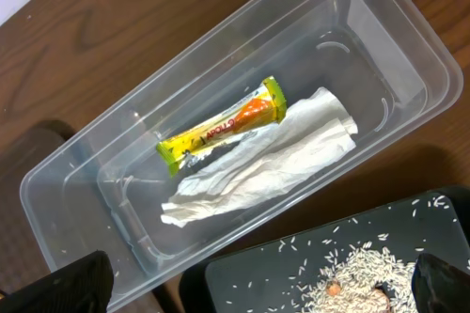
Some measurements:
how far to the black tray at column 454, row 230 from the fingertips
24.7 cm away.
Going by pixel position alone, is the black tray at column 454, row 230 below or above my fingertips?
In the picture, the black tray at column 454, row 230 is above the fingertips.
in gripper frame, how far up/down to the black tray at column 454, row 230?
It's 9.1 cm down.
